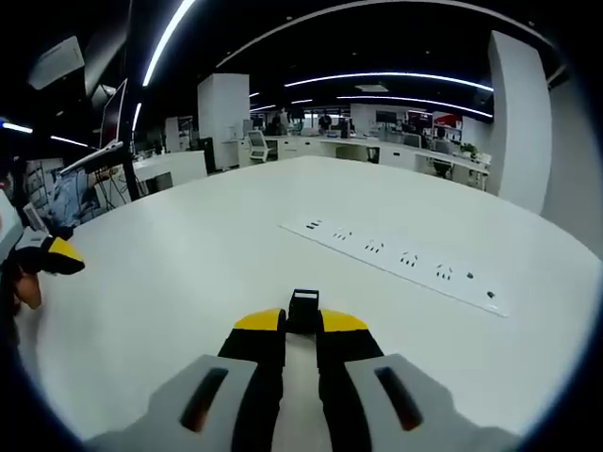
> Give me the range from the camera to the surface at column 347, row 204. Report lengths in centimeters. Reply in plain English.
Measured from the camera, the surface at column 347, row 204 is 33.8 cm away.
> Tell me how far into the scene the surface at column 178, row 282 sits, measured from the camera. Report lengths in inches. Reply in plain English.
From the lens, the surface at column 178, row 282 is about 6.7 in away.
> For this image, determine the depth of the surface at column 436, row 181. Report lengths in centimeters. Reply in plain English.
The estimated depth of the surface at column 436, row 181 from the camera is 53.8 cm.
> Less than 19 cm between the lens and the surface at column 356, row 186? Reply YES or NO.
NO.
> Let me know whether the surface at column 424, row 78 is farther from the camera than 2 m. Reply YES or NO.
YES.
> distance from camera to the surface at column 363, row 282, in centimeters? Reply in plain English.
The z-distance from the camera to the surface at column 363, row 282 is 17.0 cm.
